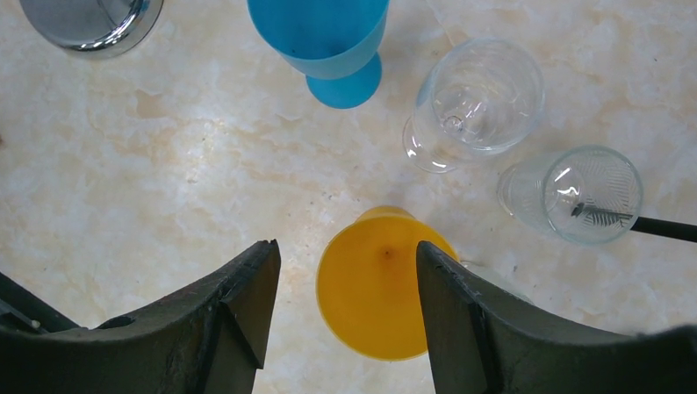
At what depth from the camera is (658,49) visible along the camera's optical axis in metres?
0.347

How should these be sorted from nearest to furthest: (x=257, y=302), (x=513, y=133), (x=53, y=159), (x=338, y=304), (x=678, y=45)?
(x=257, y=302) → (x=513, y=133) → (x=338, y=304) → (x=678, y=45) → (x=53, y=159)

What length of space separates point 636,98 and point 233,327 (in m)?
0.415

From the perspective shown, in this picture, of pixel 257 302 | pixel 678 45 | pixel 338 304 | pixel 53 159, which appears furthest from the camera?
pixel 53 159

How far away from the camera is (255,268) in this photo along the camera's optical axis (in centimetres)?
11.4

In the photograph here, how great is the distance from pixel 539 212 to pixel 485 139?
96 millimetres

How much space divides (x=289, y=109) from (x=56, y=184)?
0.265 meters

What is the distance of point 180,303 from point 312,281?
1.000ft

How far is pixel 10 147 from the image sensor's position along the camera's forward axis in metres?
0.409

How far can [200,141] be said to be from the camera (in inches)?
15.34

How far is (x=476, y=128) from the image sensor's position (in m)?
0.200

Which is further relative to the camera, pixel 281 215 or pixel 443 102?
pixel 281 215

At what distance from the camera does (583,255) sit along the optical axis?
35.9cm

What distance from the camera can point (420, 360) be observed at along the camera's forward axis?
37.7cm

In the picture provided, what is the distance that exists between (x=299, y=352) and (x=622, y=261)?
32.9 centimetres

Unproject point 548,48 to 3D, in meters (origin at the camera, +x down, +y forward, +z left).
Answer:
(-0.142, 0.356, -0.191)

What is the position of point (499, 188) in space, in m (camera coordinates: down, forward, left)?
(-0.009, 0.365, -0.146)

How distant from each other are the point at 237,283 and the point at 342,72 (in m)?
0.178

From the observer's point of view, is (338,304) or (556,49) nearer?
(338,304)

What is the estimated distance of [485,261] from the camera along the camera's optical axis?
368mm

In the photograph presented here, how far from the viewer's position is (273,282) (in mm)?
143

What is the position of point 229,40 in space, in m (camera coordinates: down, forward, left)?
(-0.158, 0.384, 0.121)

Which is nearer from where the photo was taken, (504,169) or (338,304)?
(338,304)
